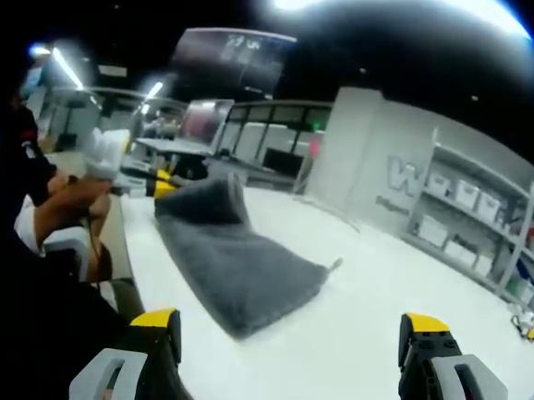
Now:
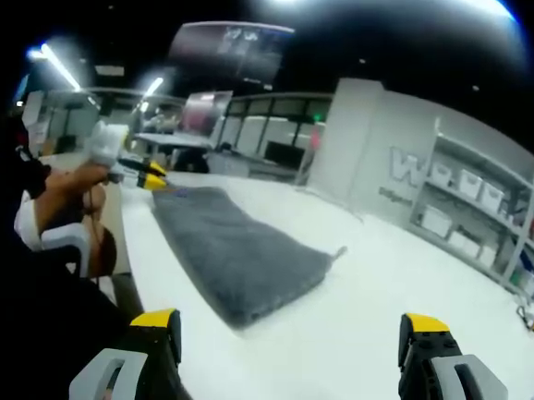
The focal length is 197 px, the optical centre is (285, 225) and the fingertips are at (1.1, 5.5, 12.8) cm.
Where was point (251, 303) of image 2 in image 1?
[252, 315]
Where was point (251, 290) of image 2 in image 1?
[251, 302]
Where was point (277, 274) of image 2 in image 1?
[275, 286]
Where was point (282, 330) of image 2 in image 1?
[280, 341]
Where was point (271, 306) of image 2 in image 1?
[270, 318]
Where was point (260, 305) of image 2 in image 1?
[261, 317]
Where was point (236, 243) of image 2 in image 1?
[236, 255]
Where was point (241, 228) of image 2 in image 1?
[241, 240]
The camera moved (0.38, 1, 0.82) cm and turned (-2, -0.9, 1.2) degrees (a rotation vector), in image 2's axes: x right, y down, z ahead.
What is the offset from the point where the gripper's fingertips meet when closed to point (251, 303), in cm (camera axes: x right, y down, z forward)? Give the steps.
Match in image 1: (252, 315)
Lens distortion: small
Corrected for the turn = (252, 315) rotated by (2, 0.9, -1.2) degrees = (257, 307)
Parallax in x = 257 − 251 = 6 px, too small to triangulate
Depth ≈ 16.9 cm
Right of the camera ≈ -3.1 cm
Down from the camera ≈ 7.2 cm
Offset = (right, down, depth) − fingertips = (-3.1, 7.2, 16.9) − (1.1, 5.5, 12.8) = (-4.2, 1.7, 4.1) cm
Between the fingers? no
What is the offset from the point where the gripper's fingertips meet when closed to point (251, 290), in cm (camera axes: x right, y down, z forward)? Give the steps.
Match in image 1: (251, 302)
Lens distortion: small
Corrected for the turn = (251, 302) rotated by (2, 0.9, -1.2) degrees = (256, 295)
Parallax in x = 256 − 251 = 5 px, too small to triangulate
Depth ≈ 18.3 cm
Right of the camera ≈ -3.3 cm
Down from the camera ≈ 6.3 cm
Offset = (right, down, depth) − fingertips = (-3.3, 6.3, 18.3) − (1.1, 5.5, 12.8) = (-4.4, 0.8, 5.5) cm
Between the fingers? no
